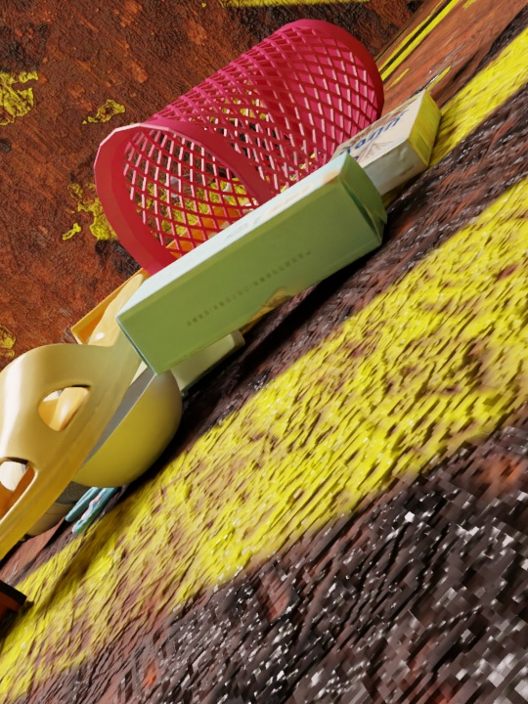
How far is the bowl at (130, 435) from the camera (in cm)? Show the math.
Endpoints: (174, 376), (84, 486)
True size ≈ 9.9 cm
Size in the image = sqrt((174 - 84)^2 + (486 - 376)^2) = 142 px
Focal length ≈ 900 px
Depth = focal length * true size / size in the image = 900 * 9.9 / 142 = 62.7 cm
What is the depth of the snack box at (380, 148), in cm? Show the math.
Endpoints: (333, 158), (429, 93)
True size ≈ 8.4 cm
Size in the image = sqrt((429 - 333)^2 + (158 - 93)^2) = 116 px
Depth = focal length * true size / size in the image = 900 * 8.4 / 116 = 65.2 cm
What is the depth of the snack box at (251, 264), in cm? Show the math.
Endpoints: (132, 344), (376, 190)
True size ≈ 18.4 cm
Size in the image = sqrt((376 - 132)^2 + (344 - 190)^2) = 289 px
Depth = focal length * true size / size in the image = 900 * 18.4 / 289 = 57.3 cm
